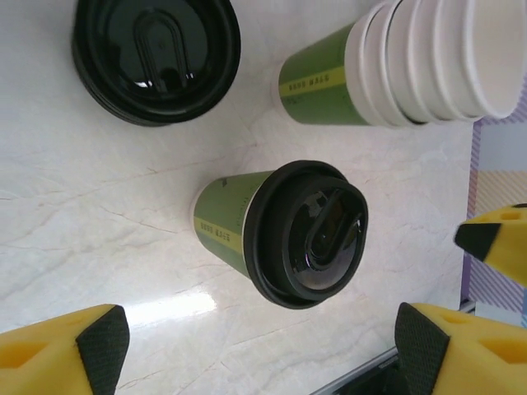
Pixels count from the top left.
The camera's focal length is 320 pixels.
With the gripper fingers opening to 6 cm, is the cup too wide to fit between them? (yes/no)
yes

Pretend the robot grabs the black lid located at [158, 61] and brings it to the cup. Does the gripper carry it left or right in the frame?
right

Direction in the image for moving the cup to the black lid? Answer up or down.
up

